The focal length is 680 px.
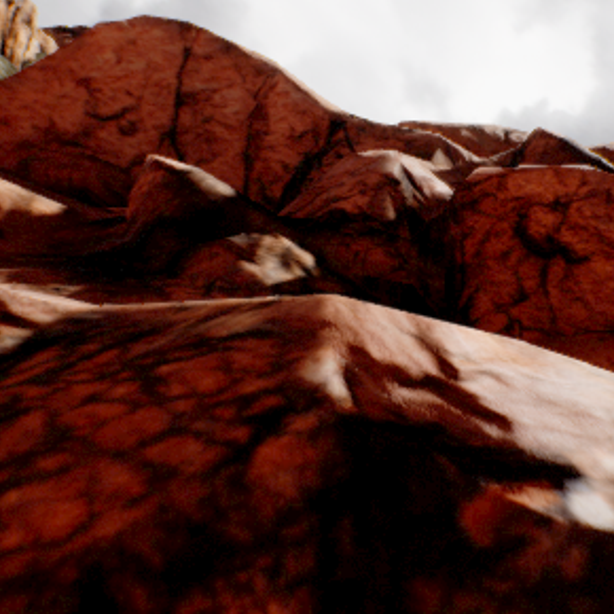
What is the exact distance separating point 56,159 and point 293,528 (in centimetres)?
2601

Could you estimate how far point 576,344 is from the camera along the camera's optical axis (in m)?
13.2

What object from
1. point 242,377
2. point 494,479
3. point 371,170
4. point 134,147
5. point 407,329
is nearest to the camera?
point 494,479

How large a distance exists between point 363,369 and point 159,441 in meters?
1.45

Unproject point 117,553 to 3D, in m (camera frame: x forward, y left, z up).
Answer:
(3.83, 0.92, -1.24)

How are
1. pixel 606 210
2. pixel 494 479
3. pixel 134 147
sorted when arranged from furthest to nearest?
1. pixel 134 147
2. pixel 606 210
3. pixel 494 479

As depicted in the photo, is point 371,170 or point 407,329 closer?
point 407,329

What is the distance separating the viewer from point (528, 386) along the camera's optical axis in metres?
5.73

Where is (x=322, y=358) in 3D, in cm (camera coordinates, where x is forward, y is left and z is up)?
(494, -15, -35)

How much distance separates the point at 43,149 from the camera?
91.2 ft

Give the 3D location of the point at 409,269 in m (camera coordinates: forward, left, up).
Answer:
(16.66, -2.63, 0.95)

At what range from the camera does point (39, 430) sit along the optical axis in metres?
4.83

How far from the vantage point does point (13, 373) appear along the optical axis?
5903mm

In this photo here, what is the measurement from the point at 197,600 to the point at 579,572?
2.05 m

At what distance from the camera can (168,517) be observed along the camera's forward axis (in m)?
3.95

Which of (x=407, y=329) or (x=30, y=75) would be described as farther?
(x=30, y=75)

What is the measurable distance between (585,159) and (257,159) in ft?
41.6

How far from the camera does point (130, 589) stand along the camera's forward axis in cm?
380

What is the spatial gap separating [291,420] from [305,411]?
106 mm

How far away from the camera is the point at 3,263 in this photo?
14916 mm

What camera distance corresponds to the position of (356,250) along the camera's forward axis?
16.9 metres

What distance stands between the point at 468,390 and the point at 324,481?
1625 millimetres

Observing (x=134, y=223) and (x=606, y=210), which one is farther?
(x=134, y=223)
